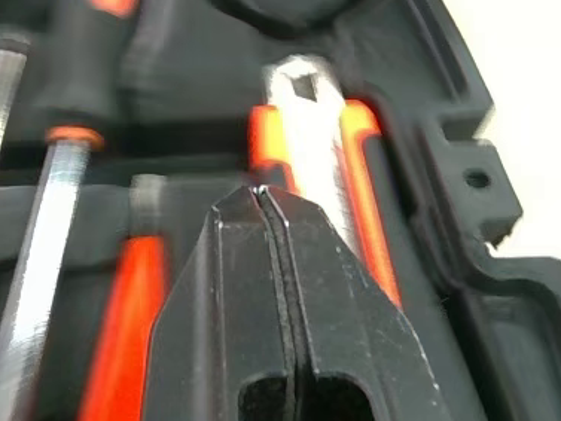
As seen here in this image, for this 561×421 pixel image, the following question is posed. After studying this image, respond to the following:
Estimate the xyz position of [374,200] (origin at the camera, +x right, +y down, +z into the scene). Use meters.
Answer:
(0.019, -0.002, 0.130)

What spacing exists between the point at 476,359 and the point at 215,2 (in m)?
0.12

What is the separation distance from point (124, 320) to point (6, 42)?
104mm

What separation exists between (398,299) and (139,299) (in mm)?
50

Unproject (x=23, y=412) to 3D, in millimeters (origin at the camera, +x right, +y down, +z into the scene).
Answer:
(-46, 37, 103)

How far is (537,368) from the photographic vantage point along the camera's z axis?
108mm

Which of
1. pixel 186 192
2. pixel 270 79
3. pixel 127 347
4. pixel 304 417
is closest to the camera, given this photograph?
pixel 304 417

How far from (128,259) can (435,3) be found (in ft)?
0.34

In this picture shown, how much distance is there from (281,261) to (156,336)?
0.057ft

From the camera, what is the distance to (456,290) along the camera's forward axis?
0.387ft

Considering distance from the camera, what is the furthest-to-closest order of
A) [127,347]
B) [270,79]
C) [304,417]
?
[270,79], [127,347], [304,417]

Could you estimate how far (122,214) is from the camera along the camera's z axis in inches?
5.03

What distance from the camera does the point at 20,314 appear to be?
112 millimetres

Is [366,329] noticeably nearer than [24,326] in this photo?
Yes

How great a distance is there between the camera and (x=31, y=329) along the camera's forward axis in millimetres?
112

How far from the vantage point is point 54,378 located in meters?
0.11

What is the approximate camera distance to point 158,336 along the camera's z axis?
0.202 feet

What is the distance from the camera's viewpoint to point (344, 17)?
0.559 ft

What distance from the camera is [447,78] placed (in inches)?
5.83

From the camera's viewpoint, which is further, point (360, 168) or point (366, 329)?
point (360, 168)

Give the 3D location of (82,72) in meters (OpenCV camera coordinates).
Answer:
(-0.052, -0.036, 0.149)

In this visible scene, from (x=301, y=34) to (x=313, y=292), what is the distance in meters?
0.12

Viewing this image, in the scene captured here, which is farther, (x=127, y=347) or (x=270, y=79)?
(x=270, y=79)
